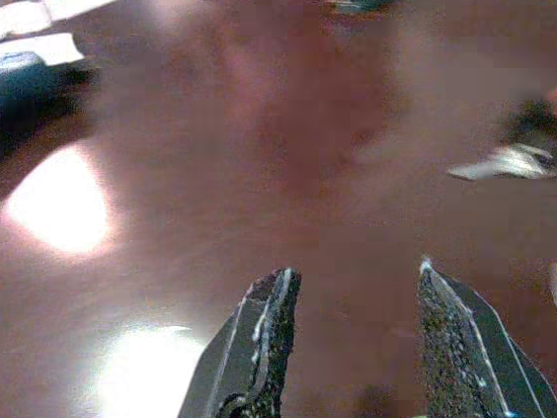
Estimate the camera's range to pixel column 486, row 377.
Answer:
6.9 cm
depth of pixel column 59, row 66
Answer:
33.1 cm
Let me know how far beyond pixel column 126, row 305 pixel column 326, row 161 sits along the viewing direction.
Answer:
4.7 cm
Work out how far pixel column 59, row 66 is from pixel column 486, row 377.
Answer:
36.8 cm
How far does the camera sit from pixel column 543, row 149?
Answer:
21.3 cm
Checking: how far is pixel column 289, row 215 from my camera right now?
Answer:
20.5 cm
